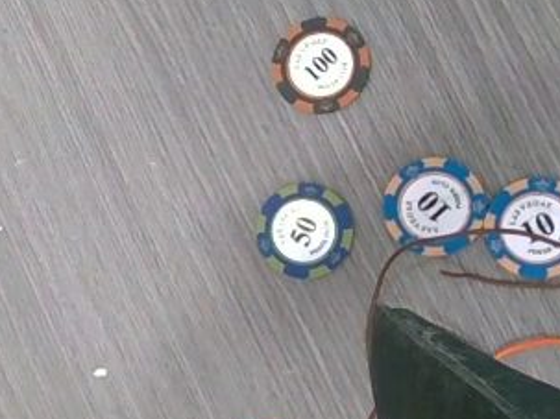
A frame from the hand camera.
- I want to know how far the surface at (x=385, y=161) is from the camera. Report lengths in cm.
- ~34.1 centimetres
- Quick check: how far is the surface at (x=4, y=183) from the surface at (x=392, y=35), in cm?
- ~18.2 centimetres
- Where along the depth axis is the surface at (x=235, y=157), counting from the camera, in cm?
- ~34.6 centimetres
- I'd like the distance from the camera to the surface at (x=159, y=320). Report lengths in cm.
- ~34.9 centimetres
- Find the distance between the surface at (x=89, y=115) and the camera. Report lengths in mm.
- ~351 millimetres
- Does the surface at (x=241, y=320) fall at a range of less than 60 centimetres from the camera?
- yes
